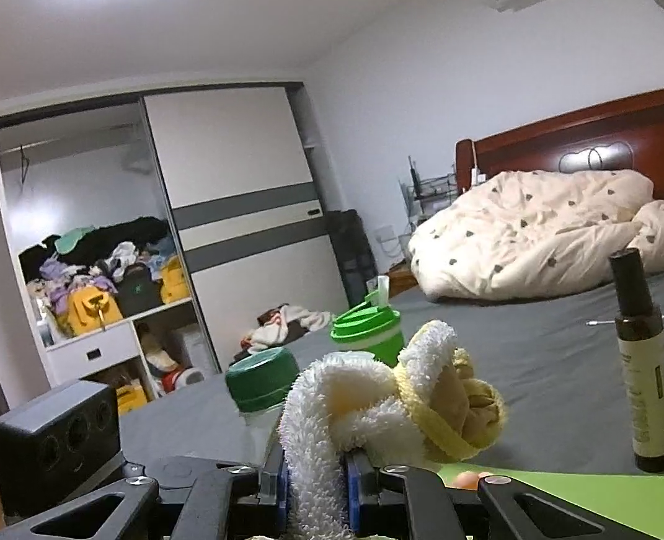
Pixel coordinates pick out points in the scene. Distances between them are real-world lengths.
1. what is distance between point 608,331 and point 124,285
2223 millimeters
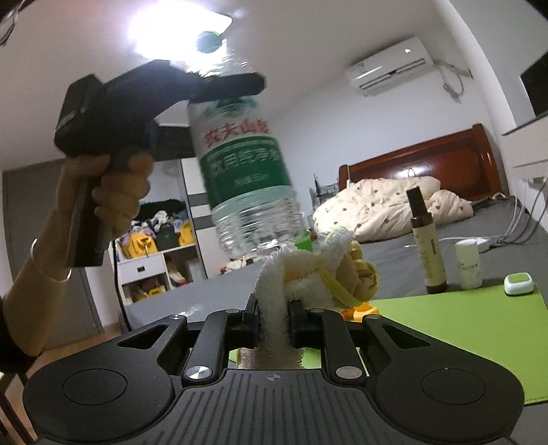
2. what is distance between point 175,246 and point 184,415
2739 millimeters
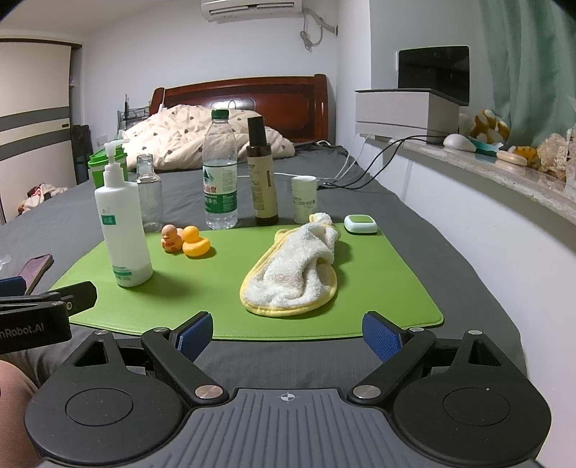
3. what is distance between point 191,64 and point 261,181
2124 millimeters
